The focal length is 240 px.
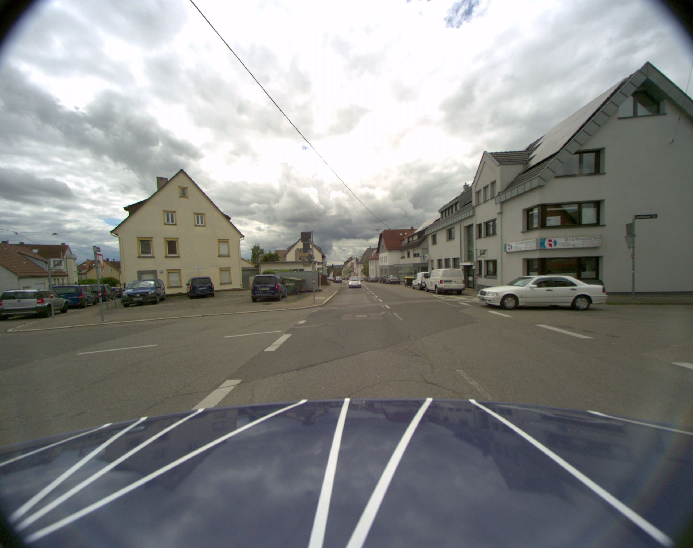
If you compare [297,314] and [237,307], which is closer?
[297,314]

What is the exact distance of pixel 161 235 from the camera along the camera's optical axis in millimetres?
23287

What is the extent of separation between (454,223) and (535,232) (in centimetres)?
1164

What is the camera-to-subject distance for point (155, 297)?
1740 cm

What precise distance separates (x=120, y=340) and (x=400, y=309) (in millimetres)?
9868

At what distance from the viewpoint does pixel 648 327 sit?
6.63 metres

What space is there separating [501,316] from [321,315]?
6.91 meters

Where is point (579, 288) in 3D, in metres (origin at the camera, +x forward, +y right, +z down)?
(9.69, 9.24, 0.45)

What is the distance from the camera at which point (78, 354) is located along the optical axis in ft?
20.4

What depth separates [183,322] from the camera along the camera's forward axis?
10.4 meters

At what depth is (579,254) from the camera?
13.3 metres

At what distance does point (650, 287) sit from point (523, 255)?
5.97 meters

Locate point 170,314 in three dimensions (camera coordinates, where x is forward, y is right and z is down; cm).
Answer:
(1217, -885, 187)

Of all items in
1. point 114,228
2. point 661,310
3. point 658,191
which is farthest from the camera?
point 114,228

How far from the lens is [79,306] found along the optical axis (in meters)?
18.5

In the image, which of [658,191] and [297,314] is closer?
[297,314]

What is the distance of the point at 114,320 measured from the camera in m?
11.1

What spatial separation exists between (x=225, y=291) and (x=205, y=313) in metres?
14.5

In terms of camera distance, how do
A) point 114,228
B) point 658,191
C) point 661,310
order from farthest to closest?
1. point 114,228
2. point 658,191
3. point 661,310

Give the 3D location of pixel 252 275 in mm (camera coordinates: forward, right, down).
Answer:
(37023, -14505, -195)

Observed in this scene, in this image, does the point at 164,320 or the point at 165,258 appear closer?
the point at 164,320

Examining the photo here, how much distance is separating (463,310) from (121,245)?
91.0 feet

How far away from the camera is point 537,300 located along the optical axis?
985 centimetres
